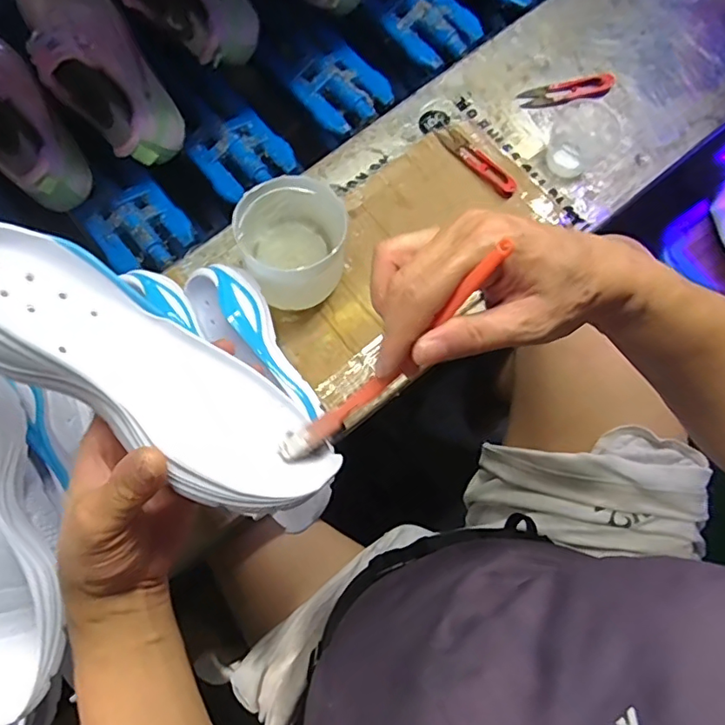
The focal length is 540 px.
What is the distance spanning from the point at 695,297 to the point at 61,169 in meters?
0.547

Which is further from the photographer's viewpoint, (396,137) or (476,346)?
(396,137)

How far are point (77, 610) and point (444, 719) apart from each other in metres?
0.213

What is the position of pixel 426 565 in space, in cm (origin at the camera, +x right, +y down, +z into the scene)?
(4.8, 15.6, 40.1)

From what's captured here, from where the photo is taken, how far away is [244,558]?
603mm

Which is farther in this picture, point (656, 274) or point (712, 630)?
point (656, 274)

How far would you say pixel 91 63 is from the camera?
528 millimetres

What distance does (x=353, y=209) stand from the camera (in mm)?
551

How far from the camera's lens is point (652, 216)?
85.8 cm

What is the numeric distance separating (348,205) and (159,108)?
22.3cm

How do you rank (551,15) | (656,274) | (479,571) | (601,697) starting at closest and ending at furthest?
(601,697)
(656,274)
(479,571)
(551,15)

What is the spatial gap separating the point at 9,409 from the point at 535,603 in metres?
0.362

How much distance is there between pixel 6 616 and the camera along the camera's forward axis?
332mm

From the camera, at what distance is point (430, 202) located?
1.849ft

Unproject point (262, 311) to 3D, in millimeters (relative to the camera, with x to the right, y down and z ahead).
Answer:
(-85, -41, 452)

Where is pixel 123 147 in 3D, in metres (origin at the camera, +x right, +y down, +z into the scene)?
(-0.236, -0.210, 0.532)

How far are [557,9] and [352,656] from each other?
69.6cm

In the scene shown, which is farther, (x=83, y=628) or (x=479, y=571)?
(x=479, y=571)

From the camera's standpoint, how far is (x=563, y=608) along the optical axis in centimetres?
27.9

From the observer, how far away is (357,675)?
317 millimetres

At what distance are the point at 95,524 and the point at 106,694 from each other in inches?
4.39

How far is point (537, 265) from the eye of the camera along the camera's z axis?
0.270 metres

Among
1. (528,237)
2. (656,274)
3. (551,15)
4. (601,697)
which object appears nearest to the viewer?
(601,697)
